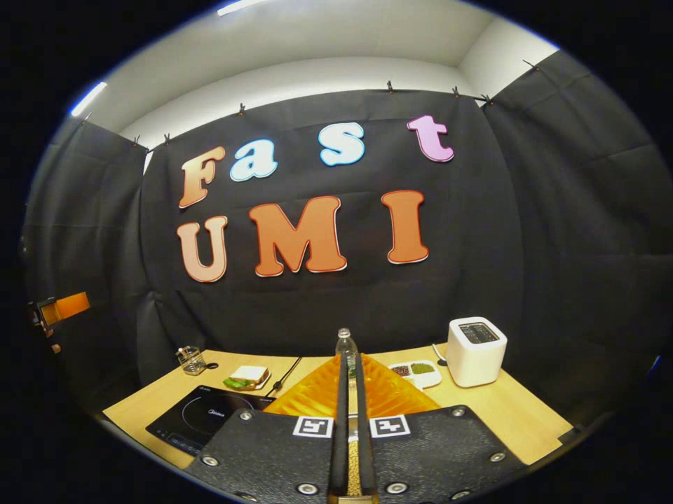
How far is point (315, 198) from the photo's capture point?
2.560 feet

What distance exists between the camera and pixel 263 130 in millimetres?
781

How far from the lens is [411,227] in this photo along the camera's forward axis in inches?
29.82

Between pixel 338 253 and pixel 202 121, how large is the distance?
105.3cm

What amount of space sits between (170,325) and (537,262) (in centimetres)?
165.6

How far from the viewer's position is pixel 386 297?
30.20 inches

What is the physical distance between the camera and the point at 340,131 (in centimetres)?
79.2

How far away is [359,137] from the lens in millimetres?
784

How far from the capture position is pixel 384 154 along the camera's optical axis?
2.531 ft

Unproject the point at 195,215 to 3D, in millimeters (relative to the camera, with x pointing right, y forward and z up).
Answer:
(-583, 790, 172)

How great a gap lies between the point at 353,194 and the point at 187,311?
0.921m

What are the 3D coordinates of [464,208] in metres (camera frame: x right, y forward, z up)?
(0.484, 0.743, 0.193)

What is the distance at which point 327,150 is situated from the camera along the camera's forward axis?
79.0 cm

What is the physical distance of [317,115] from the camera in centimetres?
79.8

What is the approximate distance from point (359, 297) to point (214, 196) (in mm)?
723

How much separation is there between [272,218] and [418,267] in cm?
56.0

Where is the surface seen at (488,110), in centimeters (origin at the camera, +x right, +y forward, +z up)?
(77.3, 73.9, 85.3)

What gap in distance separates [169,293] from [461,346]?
1.130m
